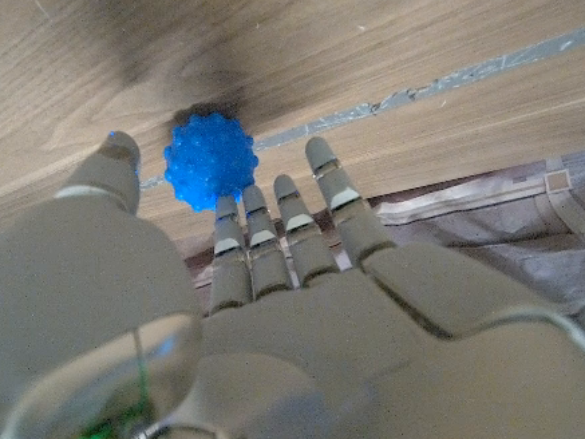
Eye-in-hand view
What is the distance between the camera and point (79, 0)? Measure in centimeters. 10.5 cm
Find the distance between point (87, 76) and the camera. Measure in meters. 0.140 m
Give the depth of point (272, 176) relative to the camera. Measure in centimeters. 32.4 cm
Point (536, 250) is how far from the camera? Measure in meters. 0.423 m
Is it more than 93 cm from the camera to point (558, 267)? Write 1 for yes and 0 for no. 0
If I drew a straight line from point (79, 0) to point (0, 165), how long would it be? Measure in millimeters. 175 mm
